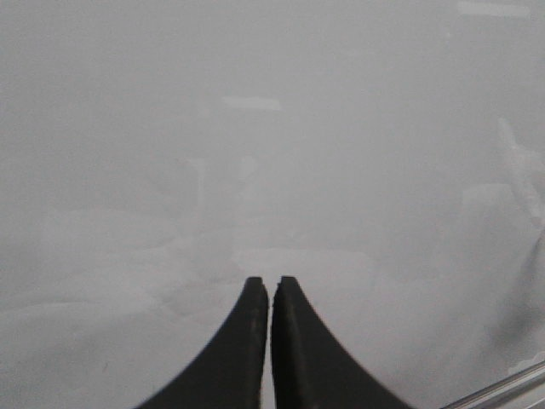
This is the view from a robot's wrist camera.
Input: Tell me the distance from the viewpoint to the point at 206,394.
Output: ~6.3 centimeters.
Input: Depth check: is the point at 195,391 in front of the point at 281,317 from the camera's point of view?
Output: Yes.
Input: Going by depth from the camera, is the point at 320,307 the nearer one relative to the point at 287,283?
Output: No.
